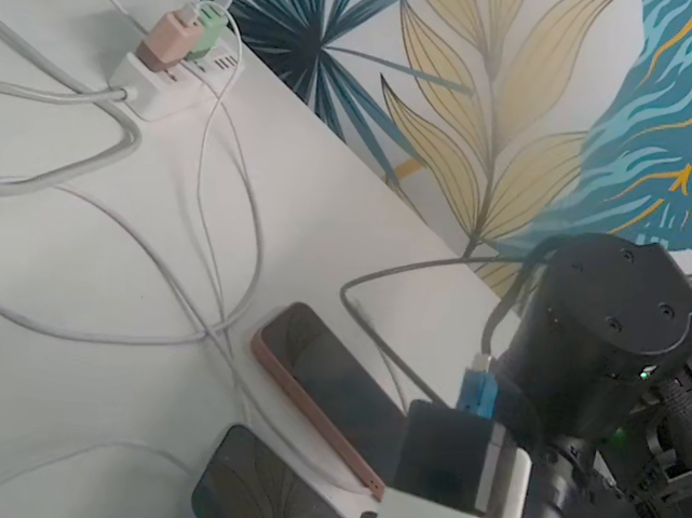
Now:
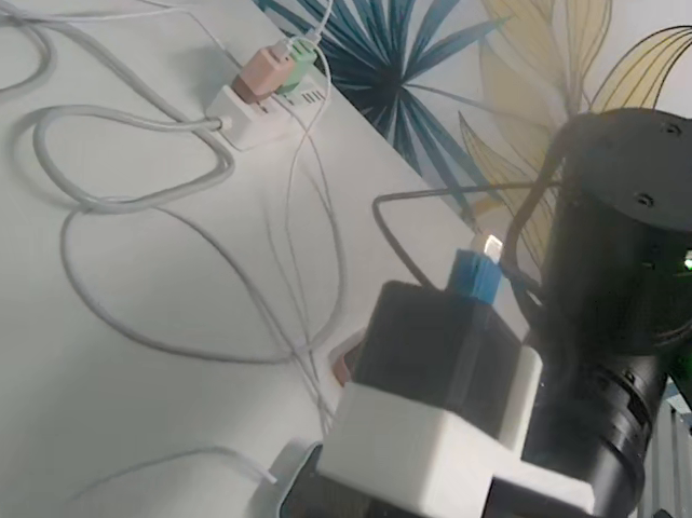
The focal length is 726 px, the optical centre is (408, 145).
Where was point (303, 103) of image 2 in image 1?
[216, 69]
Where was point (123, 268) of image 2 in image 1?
[16, 252]
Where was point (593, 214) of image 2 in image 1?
moved
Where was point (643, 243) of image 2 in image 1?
moved
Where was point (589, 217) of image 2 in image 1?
moved
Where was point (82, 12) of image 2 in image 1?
out of view
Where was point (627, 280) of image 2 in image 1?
moved
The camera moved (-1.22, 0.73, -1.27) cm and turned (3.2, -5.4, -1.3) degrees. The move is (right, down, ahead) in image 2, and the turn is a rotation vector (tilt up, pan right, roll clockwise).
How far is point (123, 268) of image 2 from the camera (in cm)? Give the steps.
Same point in image 1: (16, 252)
Lens distortion: small, but non-square pixels can throw off triangulation
Depth by eye ≈ 47.1 cm
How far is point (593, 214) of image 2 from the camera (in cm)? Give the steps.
Same point in image 1: it moved, so can't triangulate
Depth by eye ≈ 22.7 cm
